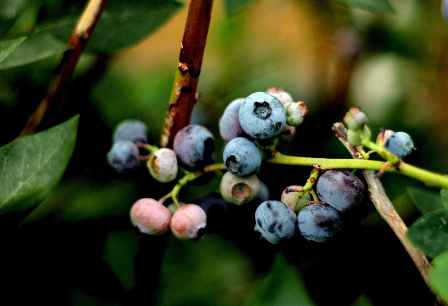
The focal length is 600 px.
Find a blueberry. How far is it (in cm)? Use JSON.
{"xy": [262, 115], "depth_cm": 18.2}
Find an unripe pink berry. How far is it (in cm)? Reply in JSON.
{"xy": [150, 216], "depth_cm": 19.9}
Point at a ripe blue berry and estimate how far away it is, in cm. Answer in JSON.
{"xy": [340, 189], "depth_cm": 17.6}
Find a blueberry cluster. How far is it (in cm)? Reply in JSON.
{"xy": [309, 211], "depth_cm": 18.0}
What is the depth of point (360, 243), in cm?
24.7
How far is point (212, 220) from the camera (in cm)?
20.8
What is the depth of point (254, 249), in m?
0.276
